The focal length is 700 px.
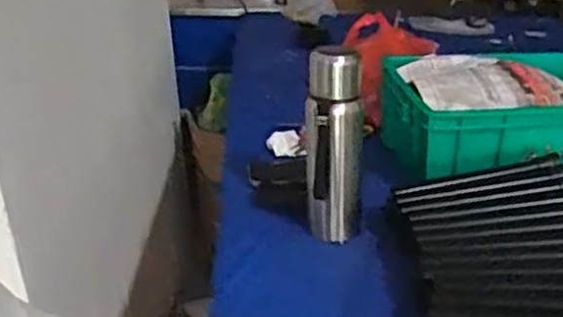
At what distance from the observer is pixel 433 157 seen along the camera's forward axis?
0.984 meters

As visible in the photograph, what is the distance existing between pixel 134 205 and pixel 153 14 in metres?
0.597

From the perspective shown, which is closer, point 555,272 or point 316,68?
point 555,272

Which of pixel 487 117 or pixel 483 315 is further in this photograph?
pixel 487 117

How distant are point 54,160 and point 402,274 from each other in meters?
1.374

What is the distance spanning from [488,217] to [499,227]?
1.19 inches

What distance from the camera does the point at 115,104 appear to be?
73.24 inches

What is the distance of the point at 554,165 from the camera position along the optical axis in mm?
918

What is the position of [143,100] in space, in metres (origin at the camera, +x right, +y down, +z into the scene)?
(-0.337, -0.139, 1.880)

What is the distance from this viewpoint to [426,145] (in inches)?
37.69

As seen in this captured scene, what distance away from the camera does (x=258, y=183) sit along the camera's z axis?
1061 millimetres

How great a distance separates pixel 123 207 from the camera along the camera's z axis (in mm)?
2068

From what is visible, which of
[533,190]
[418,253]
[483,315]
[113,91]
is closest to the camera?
[483,315]

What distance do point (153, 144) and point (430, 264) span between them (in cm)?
133.2

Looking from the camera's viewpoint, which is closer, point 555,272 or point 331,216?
point 555,272

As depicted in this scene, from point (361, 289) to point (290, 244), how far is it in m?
0.171

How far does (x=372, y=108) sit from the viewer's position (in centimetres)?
129.1

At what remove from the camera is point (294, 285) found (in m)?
0.878

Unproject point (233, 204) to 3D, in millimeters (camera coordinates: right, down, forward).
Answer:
(-65, 69, 1045)

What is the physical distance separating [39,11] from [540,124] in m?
1.012

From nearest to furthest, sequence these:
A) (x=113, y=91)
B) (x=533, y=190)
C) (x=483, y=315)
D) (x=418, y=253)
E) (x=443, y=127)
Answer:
(x=483, y=315), (x=418, y=253), (x=533, y=190), (x=443, y=127), (x=113, y=91)

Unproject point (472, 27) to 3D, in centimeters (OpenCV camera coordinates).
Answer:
(55.1, -37.5, 198.7)

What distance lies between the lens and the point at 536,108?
3.198ft
